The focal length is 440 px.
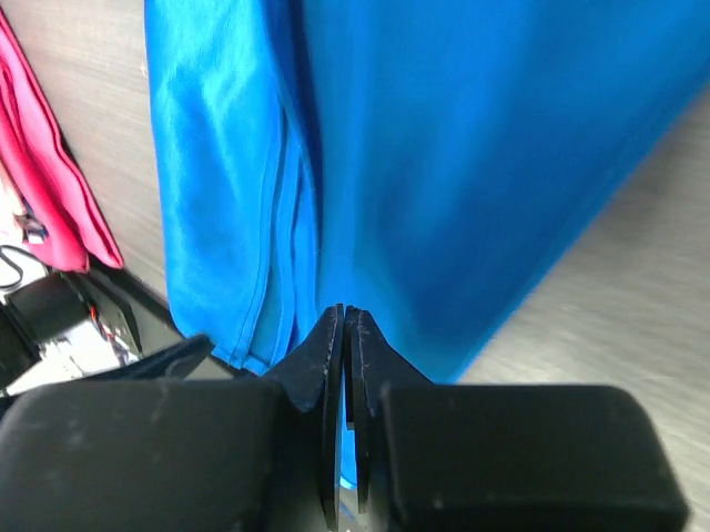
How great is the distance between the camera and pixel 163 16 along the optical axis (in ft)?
0.50

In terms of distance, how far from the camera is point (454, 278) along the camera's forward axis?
0.14 metres

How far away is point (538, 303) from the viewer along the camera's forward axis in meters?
0.13

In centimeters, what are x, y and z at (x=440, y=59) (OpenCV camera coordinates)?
(2.2, -5.4, 11.3)

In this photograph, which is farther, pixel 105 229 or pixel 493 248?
pixel 105 229

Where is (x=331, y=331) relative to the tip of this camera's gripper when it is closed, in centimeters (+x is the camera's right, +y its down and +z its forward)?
(-0.4, 0.0, -3.3)

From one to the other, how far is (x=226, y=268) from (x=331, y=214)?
77mm

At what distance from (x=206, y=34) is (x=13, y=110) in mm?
253

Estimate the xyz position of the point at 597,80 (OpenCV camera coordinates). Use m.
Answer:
(0.053, -0.041, 0.094)

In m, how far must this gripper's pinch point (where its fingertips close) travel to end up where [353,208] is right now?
0.04

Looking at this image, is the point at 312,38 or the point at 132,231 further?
the point at 132,231

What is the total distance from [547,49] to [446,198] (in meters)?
0.05

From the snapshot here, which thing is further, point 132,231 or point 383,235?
point 132,231

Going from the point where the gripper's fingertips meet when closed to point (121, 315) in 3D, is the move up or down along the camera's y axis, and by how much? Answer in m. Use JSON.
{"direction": "down", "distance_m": 0.029}

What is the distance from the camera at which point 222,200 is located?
0.19 meters

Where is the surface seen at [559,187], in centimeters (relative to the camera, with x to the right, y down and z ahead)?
(5.2, -2.0, 11.0)

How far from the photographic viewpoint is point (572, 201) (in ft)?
0.36

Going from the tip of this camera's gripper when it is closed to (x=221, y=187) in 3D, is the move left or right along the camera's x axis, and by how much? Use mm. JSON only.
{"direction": "left", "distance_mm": 55}

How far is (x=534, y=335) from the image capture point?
137mm

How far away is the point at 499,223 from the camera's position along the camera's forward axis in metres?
0.12

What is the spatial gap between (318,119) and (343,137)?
1.1 centimetres

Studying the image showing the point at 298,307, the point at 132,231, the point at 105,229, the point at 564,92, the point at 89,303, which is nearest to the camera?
the point at 564,92

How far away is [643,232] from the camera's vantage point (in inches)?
4.05

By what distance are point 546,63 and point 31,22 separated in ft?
0.96

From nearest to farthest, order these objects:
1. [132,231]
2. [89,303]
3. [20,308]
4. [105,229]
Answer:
1. [132,231]
2. [105,229]
3. [20,308]
4. [89,303]

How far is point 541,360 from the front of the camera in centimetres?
14.1

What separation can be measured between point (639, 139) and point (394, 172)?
6.6 centimetres
